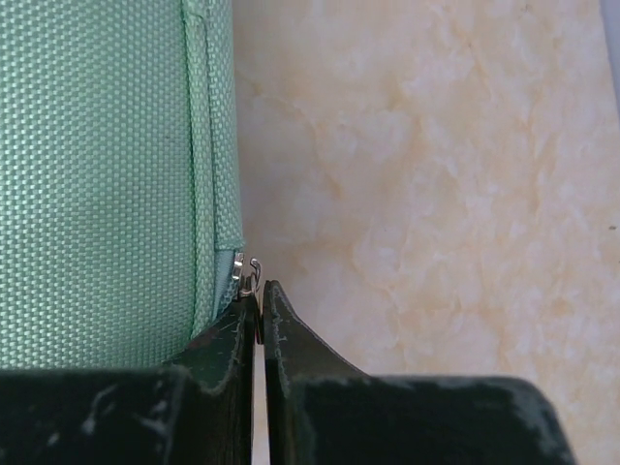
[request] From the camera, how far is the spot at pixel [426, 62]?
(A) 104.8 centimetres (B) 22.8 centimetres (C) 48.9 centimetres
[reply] B
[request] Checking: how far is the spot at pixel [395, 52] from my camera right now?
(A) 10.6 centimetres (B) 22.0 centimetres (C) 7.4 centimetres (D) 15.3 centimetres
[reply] B
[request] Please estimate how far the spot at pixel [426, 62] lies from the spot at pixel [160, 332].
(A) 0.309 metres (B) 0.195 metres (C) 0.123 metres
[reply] B
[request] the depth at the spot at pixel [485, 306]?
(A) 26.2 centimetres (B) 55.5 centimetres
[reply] A
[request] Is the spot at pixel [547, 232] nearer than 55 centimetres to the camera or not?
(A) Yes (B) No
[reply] A
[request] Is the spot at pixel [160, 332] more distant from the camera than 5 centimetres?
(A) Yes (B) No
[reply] A
